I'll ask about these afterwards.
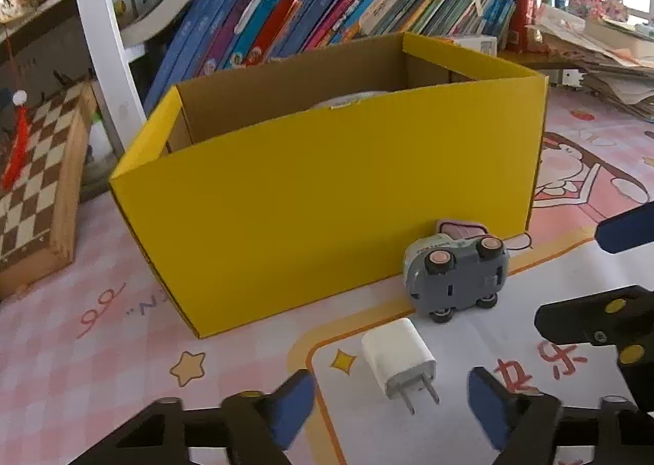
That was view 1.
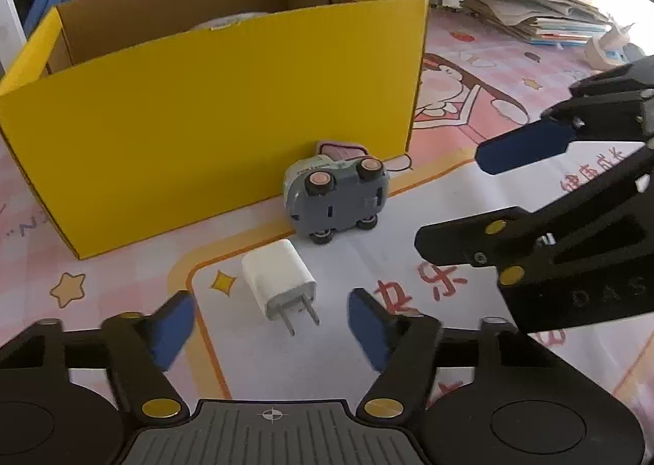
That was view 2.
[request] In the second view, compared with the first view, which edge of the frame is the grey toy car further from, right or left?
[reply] right
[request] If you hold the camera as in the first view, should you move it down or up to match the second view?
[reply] down
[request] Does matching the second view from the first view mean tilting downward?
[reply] yes
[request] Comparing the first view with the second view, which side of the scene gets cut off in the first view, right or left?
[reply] right
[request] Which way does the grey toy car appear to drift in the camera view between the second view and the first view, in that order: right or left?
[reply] right
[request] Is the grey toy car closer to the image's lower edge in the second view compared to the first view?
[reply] no
